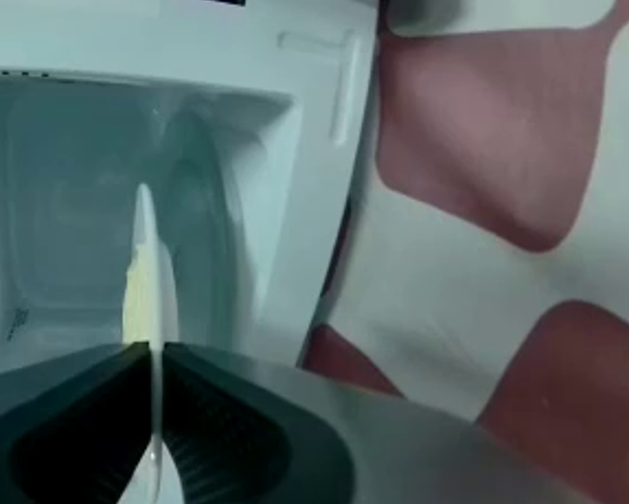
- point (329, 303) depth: 18 cm
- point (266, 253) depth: 14 cm
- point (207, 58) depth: 9 cm
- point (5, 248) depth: 25 cm
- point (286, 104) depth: 11 cm
